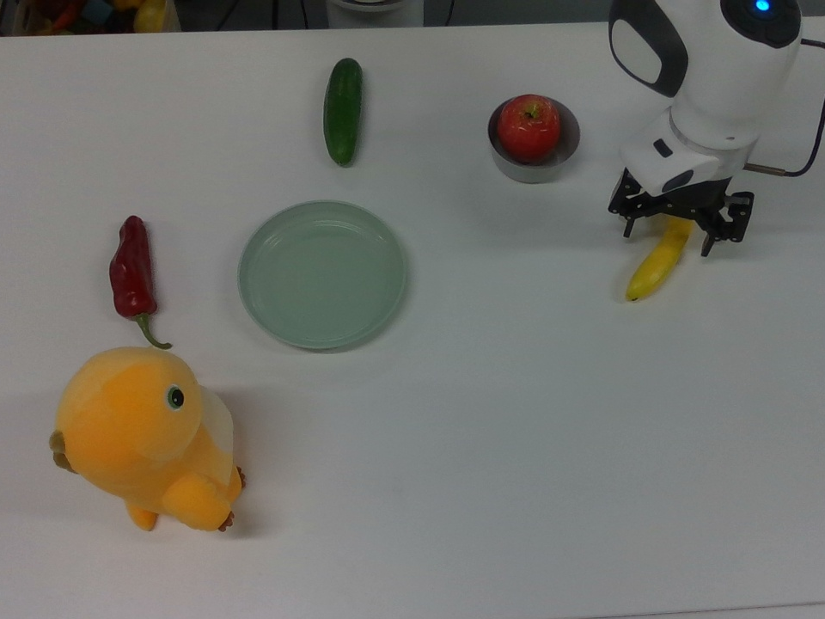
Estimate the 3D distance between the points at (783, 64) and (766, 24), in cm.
4.0
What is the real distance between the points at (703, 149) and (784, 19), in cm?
13.6
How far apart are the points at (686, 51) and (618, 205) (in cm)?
23.9
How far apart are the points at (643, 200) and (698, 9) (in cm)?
26.8
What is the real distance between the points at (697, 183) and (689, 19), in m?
0.177
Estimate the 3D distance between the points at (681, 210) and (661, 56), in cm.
22.3
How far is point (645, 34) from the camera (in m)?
0.689
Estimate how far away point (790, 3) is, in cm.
63.1
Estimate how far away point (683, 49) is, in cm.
67.5
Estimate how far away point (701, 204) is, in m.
0.807
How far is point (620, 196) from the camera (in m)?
0.872
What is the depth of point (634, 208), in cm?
89.9
